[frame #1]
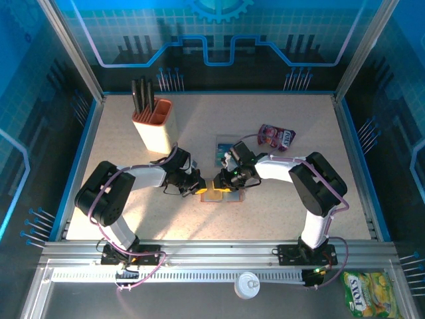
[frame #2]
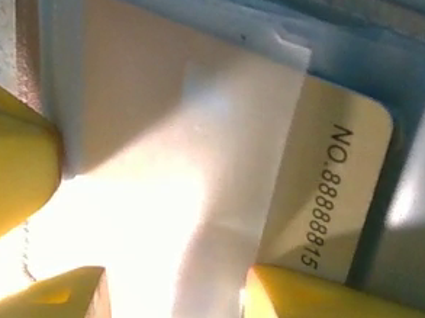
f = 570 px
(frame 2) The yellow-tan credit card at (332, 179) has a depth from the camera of 8 cm.
